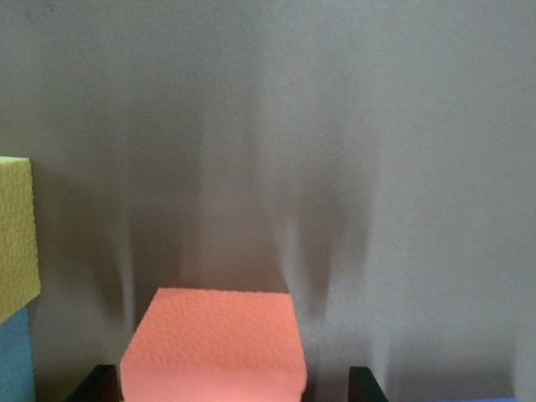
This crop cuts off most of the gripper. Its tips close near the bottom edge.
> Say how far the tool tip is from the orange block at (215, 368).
0.050 meters
